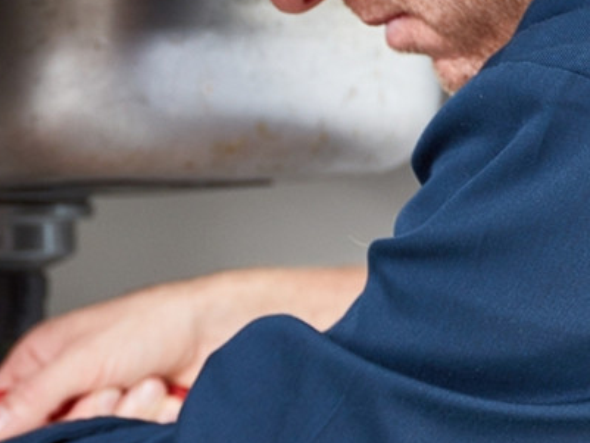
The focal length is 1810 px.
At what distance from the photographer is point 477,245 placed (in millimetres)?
539

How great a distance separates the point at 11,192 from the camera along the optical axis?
1.18m

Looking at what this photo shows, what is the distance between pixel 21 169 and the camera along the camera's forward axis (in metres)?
1.03

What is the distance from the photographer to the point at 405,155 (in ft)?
3.93

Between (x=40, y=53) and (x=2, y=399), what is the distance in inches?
7.7

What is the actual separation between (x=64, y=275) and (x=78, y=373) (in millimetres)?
599

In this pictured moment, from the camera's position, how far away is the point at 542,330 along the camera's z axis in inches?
20.8

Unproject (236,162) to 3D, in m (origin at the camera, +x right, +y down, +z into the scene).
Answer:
(-0.04, -0.03, 1.08)

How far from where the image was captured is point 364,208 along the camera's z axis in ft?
4.93

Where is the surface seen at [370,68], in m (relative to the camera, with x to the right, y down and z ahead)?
(0.04, -0.09, 1.12)

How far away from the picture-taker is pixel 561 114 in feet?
1.74

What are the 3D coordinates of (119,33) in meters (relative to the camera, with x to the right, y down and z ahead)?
(-0.10, -0.10, 0.99)

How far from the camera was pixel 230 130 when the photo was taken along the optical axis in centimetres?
105

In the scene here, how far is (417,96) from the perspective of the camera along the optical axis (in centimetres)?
116
